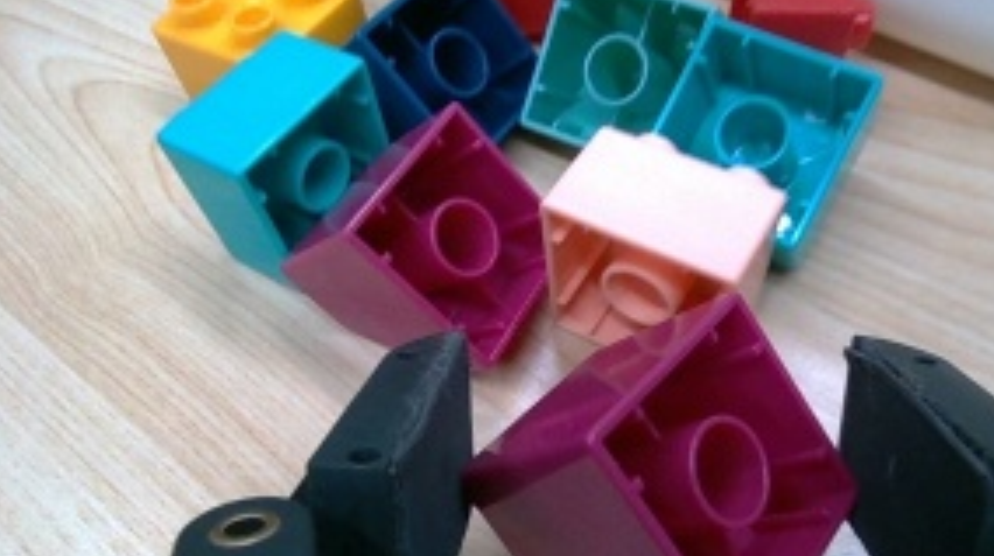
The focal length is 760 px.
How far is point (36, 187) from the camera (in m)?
0.160
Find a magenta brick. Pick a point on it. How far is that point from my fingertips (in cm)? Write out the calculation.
Where the fingertips would meet: at (653, 411), depth ≈ 11.2 cm
Magenta brick: at (418, 264), depth ≈ 12.3 cm
Ahead = object depth − fingertip depth = 12.3 − 11.2 = 1.1 cm
Right of the fingertips ≈ -3.7 cm
Down from the fingertips ≈ -2.3 cm
Straight-line distance = √(ahead² + right² + down²) = √(1.1² + (-3.7)² + (-2.3)²) = 4.5 cm
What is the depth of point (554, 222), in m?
0.114
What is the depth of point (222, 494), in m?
0.123
